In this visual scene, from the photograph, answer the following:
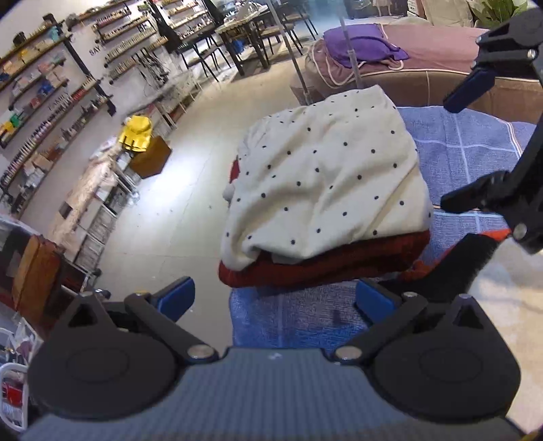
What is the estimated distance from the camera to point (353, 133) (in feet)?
0.915

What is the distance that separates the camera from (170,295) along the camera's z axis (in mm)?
105

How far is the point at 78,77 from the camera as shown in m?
1.561

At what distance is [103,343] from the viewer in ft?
0.174

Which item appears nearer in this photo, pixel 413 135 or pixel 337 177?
pixel 337 177

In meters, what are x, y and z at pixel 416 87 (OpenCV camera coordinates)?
(0.494, -0.456, 0.685)

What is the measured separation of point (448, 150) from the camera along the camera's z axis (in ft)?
1.412

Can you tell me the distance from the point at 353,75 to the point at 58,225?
7.031ft

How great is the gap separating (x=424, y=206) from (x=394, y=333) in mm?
212

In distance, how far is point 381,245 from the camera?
0.812 ft

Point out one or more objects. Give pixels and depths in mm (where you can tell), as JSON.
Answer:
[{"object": "folded dark red garment", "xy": [325, 264]}, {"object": "tiled floor", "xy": [183, 190], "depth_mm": 1808}, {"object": "blue checked cloth", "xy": [458, 142], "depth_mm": 429}]

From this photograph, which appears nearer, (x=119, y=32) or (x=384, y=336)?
(x=384, y=336)

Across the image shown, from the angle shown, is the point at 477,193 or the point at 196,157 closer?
the point at 477,193

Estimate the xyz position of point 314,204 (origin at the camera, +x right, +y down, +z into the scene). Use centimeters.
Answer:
(4.4, -1.6, 27.4)

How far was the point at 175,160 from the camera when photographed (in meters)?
2.132

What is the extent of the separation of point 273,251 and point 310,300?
0.145m

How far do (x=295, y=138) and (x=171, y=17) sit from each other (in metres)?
3.930

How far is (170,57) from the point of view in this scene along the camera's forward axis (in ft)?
8.986
